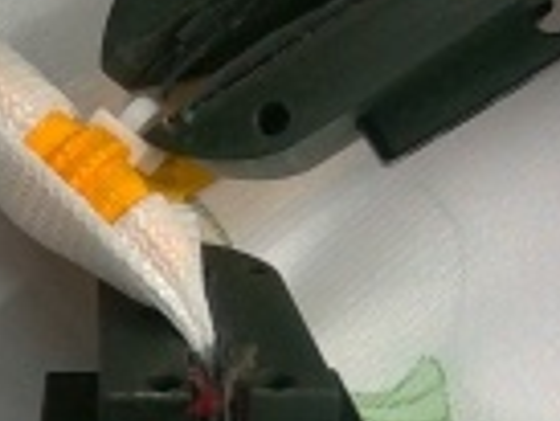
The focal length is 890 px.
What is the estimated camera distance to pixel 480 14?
0.091m

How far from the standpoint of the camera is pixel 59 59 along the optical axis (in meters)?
0.134

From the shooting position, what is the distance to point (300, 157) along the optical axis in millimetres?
98

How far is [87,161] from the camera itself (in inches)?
3.32

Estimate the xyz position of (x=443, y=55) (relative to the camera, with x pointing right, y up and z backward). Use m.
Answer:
(0.015, 0.015, -0.093)

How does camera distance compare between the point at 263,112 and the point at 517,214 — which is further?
the point at 517,214

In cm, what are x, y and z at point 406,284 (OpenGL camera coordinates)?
(2.0, -1.2, -15.2)

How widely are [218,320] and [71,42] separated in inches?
2.83

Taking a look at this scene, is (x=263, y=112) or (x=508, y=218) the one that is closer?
(x=263, y=112)

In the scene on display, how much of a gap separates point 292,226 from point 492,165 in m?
0.047

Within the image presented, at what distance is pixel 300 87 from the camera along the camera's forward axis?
9.4cm

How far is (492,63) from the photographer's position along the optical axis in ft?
0.309

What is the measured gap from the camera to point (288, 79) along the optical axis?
0.309ft

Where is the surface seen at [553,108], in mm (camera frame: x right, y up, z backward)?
(51, 19, -188)

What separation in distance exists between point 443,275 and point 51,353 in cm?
7.5

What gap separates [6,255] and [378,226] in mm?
68

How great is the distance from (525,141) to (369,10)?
95mm

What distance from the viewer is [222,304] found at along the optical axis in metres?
0.082

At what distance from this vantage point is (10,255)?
4.25 inches
